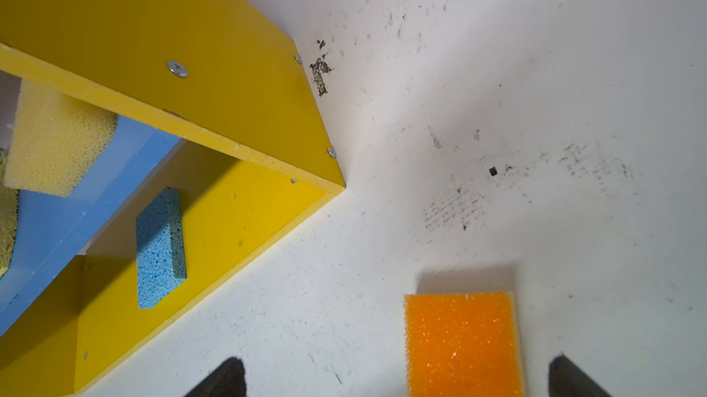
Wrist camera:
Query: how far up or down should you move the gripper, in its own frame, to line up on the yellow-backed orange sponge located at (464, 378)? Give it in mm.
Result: You'd move 79 mm down.
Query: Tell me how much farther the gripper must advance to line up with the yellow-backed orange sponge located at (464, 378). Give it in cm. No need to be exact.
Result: Something like 5 cm.
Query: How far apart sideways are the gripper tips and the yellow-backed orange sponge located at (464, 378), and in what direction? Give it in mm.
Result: Probably 39 mm right.
